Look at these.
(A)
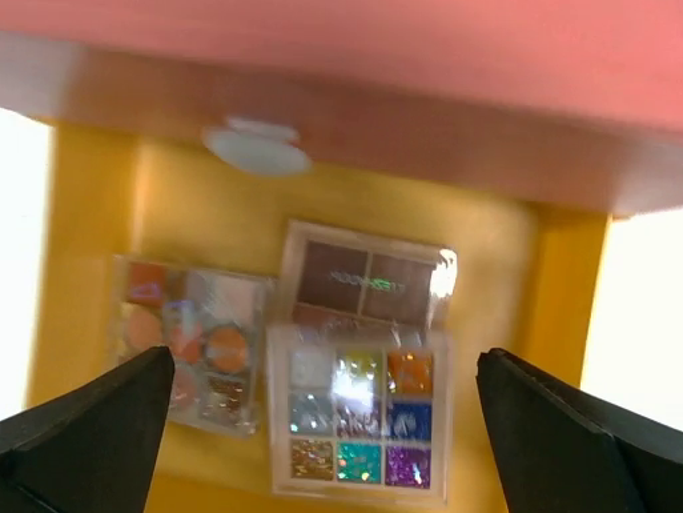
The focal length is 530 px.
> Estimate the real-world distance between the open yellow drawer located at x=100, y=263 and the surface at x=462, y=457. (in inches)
approx. 6.7 in
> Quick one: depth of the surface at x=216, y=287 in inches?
approx. 8.6 in
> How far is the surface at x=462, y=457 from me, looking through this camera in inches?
approx. 8.5 in
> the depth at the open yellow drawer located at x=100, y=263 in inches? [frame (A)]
approx. 8.3 in
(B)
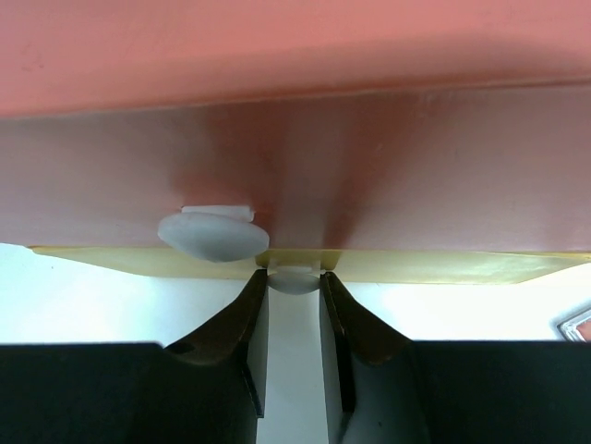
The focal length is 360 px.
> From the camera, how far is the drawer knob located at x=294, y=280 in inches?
approx. 5.5 in
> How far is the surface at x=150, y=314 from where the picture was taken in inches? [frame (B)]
approx. 7.4 in
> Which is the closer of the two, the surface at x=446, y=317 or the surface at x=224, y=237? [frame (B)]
the surface at x=224, y=237
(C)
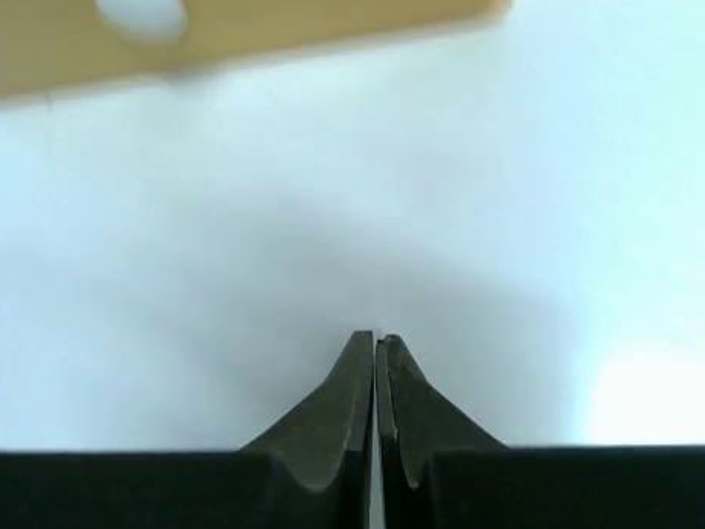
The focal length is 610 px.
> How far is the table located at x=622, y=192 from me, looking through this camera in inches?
approx. 5.9 in
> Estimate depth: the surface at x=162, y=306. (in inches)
approx. 7.0 in
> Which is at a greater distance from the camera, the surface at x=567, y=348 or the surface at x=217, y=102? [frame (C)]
the surface at x=217, y=102
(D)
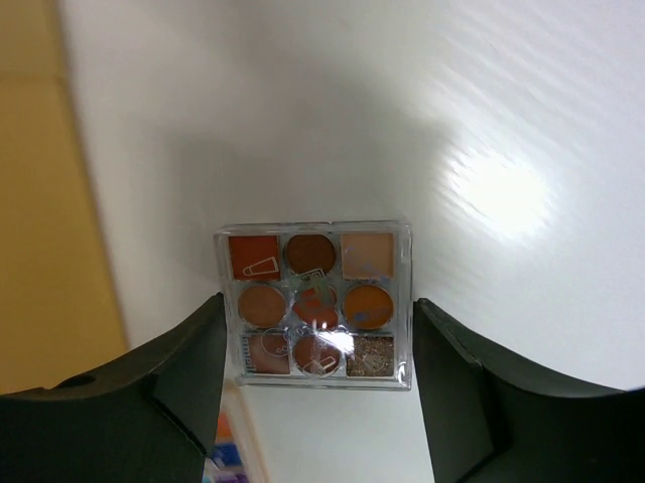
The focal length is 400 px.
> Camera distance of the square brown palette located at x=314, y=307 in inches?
approx. 5.3 in
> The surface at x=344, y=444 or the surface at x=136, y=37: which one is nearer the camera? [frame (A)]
the surface at x=136, y=37
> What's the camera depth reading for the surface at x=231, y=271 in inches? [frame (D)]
approx. 5.3 in
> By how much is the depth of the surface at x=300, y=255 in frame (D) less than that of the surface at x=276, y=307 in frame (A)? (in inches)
3.5 in
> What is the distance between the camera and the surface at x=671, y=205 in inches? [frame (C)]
approx. 5.8 in
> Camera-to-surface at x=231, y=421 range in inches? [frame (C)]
approx. 6.5 in
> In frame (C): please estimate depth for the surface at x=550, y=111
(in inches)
approx. 6.4 in
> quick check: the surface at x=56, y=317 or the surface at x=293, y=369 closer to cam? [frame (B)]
the surface at x=293, y=369
